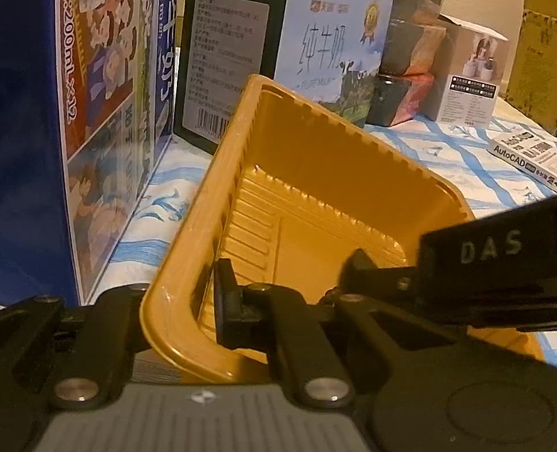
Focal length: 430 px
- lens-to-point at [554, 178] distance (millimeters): 551
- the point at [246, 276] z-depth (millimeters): 234
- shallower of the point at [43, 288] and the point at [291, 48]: point at [43, 288]
